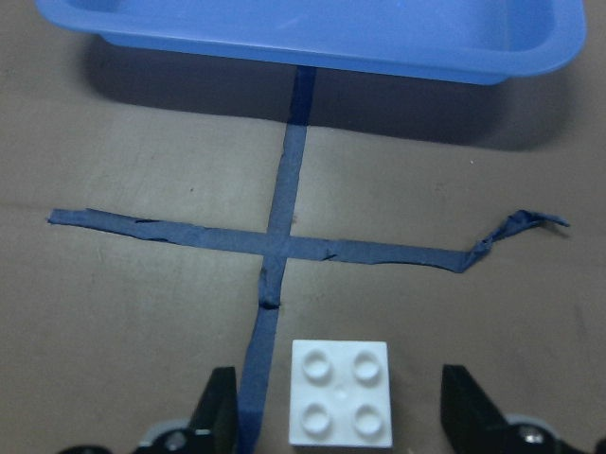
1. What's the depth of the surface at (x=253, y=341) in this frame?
168 millimetres
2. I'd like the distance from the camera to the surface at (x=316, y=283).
178 millimetres
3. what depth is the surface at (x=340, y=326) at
170 millimetres
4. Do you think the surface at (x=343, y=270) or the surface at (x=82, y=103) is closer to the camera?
the surface at (x=343, y=270)
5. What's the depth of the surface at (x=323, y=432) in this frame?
135 millimetres
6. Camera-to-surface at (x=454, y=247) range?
183 millimetres
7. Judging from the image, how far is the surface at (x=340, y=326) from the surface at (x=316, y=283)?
20 millimetres
